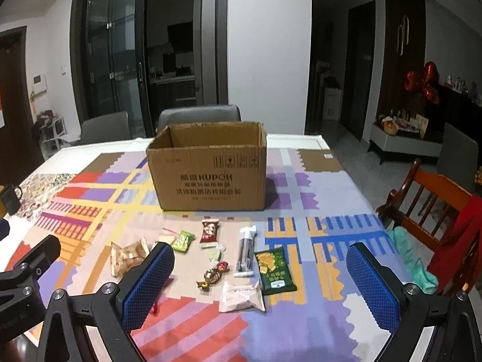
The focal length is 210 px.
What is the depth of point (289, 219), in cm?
43.2
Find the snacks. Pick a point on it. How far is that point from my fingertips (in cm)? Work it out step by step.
Where the fingertips would meet: pixel (262, 239), depth ≈ 12.9 cm
Snacks: pixel (275, 268), depth ≈ 32.0 cm
Forward = object depth − fingertip depth = 32.0 − 12.9 = 19.1 cm
Right of the fingertips ≈ 2.3 cm
Down from the fingertips ≈ 10.4 cm
Total distance = √(forward² + right² + down²) = √(19.1² + 2.3² + 10.4²) = 21.9 cm
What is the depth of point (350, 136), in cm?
293.7
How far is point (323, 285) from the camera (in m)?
0.300
